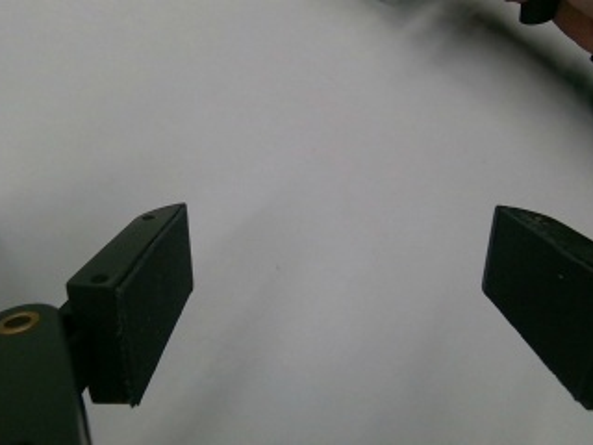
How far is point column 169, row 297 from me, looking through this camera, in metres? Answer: 0.088
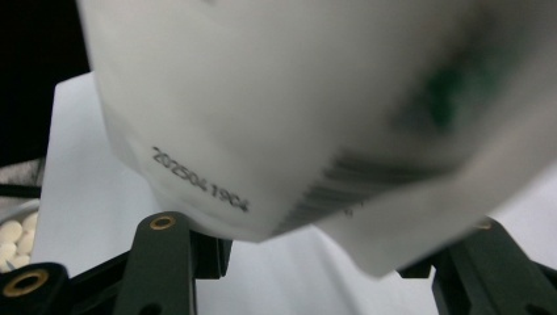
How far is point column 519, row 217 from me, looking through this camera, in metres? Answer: 0.143
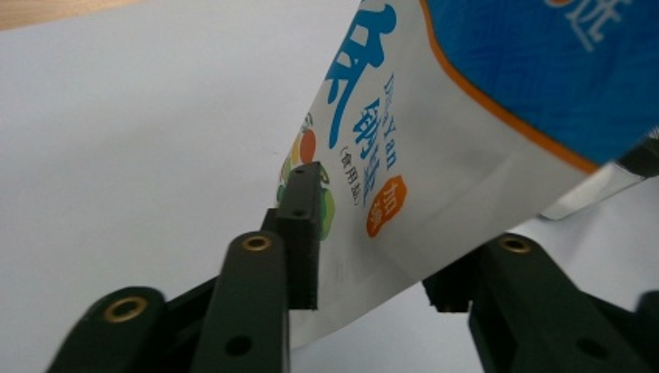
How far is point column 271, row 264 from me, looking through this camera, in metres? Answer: 0.066
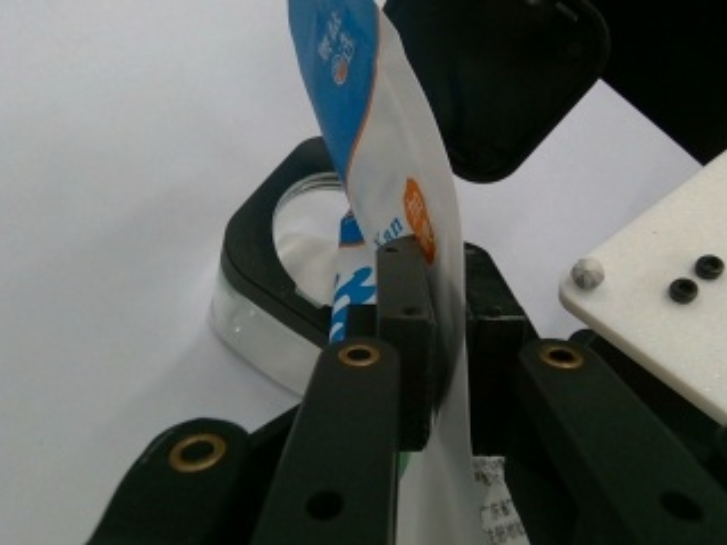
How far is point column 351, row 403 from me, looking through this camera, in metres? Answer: 0.064
